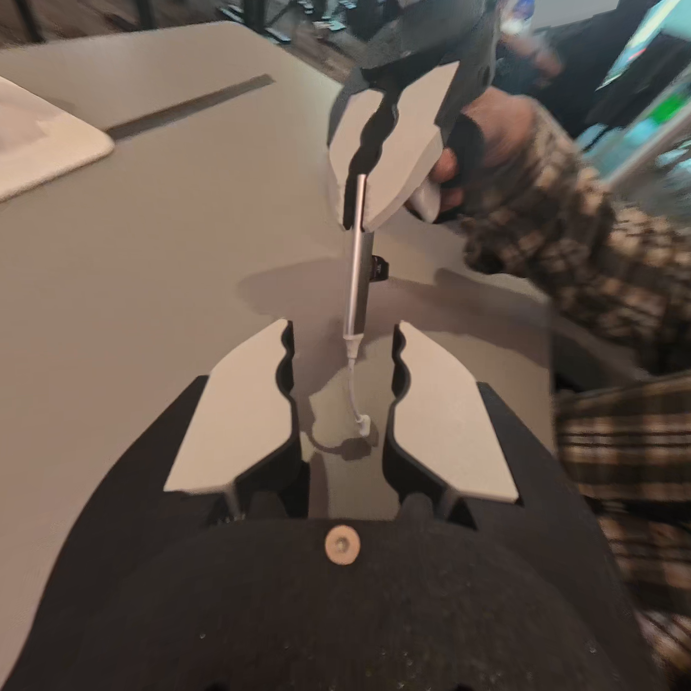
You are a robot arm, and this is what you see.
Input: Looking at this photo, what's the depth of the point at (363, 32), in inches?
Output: 128.7 in
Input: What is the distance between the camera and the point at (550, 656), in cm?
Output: 3.9 cm
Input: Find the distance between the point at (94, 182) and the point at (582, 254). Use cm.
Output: 47.5 cm
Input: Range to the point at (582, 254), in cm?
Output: 27.3 cm
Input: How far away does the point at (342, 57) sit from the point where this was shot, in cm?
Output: 283.3 cm
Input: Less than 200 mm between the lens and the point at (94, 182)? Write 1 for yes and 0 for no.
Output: 0
